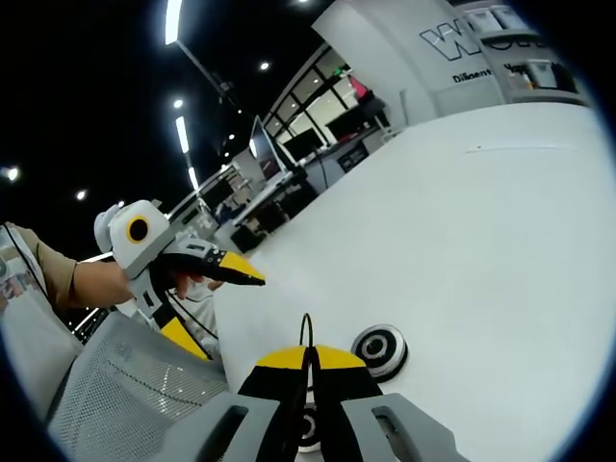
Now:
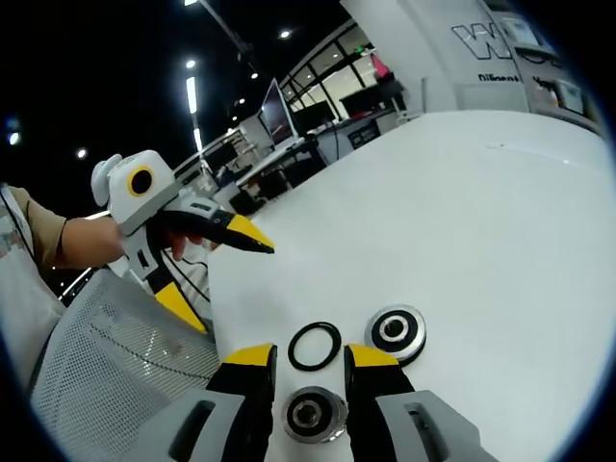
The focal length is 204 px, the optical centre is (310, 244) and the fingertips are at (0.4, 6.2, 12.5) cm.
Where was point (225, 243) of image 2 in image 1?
[223, 279]
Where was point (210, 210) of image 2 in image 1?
[204, 250]
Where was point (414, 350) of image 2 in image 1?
[393, 365]
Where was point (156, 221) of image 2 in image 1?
[158, 264]
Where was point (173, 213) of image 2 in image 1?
[172, 255]
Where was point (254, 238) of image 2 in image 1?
[245, 272]
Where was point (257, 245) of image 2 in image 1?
[248, 279]
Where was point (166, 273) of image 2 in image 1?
[171, 311]
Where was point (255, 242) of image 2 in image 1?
[246, 276]
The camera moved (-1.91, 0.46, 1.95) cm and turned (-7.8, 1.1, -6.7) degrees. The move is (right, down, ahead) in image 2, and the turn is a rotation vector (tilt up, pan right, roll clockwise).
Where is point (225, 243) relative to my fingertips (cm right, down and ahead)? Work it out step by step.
In image 1: (223, 279)
Lens distortion: small
Corrected for the turn = (223, 279) rotated by (7.8, -1.1, 6.7) degrees = (217, 241)
Shift in x = 217 - 225 = -8 px, too small to triangulate
Depth by eye ≈ 18.3 cm
Right of the camera ≈ -8.1 cm
Down from the camera ≈ -0.1 cm
Offset = (right, down, depth) - fingertips = (-8.1, -0.1, 18.3) - (0.4, 6.2, 12.5) = (-8.5, -6.3, 5.8) cm
Between the fingers? no
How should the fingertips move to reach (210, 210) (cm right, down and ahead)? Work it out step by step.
In image 1: (204, 250)
Lens distortion: small
Corrected for the turn = (204, 250) rotated by (7.8, -1.1, 6.7) degrees = (200, 209)
Shift in x = 200 - 210 = -10 px
Pixels from centre = 200 - 310 = -110 px
Depth = (focal length · move right - pixels from centre · move ahead) / shift = (204 · (-1.91) - (-110) · 1.95) / (-10) = (-389.64 - (-214.5)) / (-10) = -175.14 / (-10) = 17.5 cm
Right of the camera ≈ -9.4 cm
Down from the camera ≈ -3.2 cm
Offset = (right, down, depth) - fingertips = (-9.4, -3.2, 17.5) - (0.4, 6.2, 12.5) = (-9.8, -9.4, 5.0) cm
Between the fingers? no
